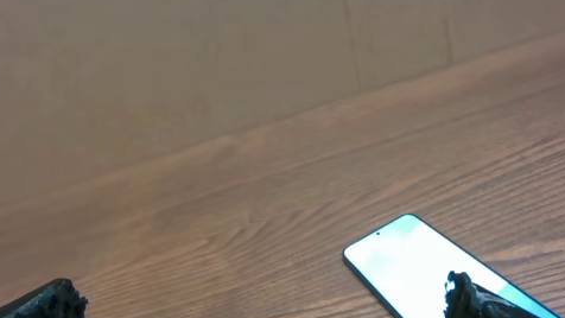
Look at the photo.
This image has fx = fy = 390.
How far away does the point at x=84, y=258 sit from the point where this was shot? 43.6 centimetres
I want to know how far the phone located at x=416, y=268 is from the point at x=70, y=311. 25.7 centimetres
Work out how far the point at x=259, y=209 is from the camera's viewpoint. 42.6 centimetres
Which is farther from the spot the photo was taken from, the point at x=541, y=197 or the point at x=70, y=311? the point at x=541, y=197
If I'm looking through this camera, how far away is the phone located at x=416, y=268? 29.2 centimetres
